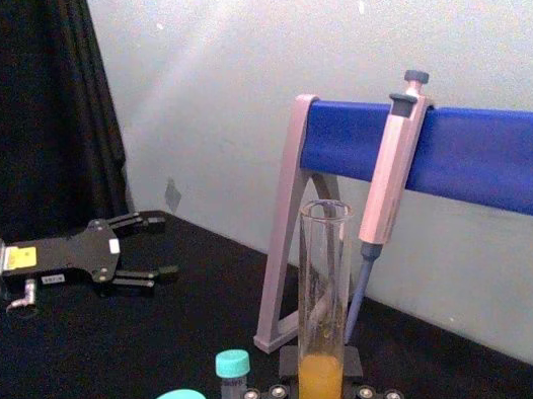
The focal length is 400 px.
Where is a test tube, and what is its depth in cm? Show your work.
Pixel: (315, 310)
Opposite edges: (299, 319), (344, 320)
Span in the image = √((344 − 299)² + (320 − 319)²) = 45 px
True span ≈ 1.5 cm
Distance from the camera = focal length × true span ÷ span in the image = 400 × 1.5 ÷ 45 = 13.3 cm
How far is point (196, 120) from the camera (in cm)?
71.3
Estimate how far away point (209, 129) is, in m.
0.696
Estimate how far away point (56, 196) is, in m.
0.912
